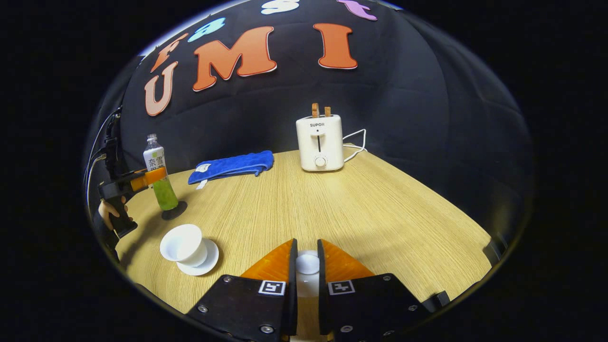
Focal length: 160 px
Q: Is the surface at (326, 103) further back in the scene than the surface at (196, 180)?
A: Yes
Q: I want to know how far the surface at (393, 242) is from the camera. [millimetres] Number only.
A: 171
Q: The surface at (282, 80) and the surface at (331, 142): which of them is farther from the lens?
A: surface at (282, 80)
Q: Please compute the straight-line distance between the surface at (327, 219) and the surface at (220, 246). [millimetres] Number only.
A: 189
